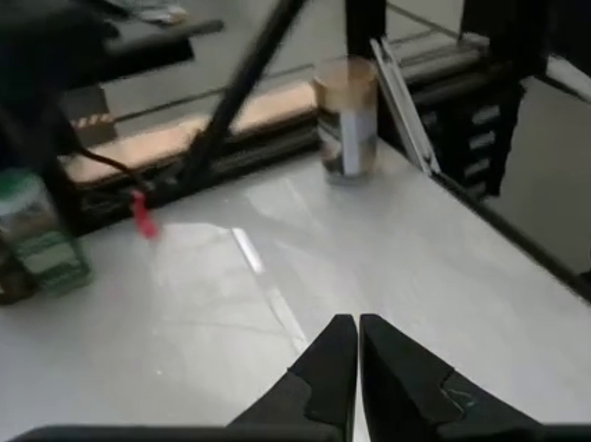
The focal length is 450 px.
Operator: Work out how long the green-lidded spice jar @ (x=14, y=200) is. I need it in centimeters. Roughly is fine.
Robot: 11 centimeters
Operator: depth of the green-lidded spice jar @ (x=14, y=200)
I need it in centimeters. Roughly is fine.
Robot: 33 centimeters
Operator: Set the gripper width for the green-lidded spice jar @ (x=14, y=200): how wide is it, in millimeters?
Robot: 41 millimeters
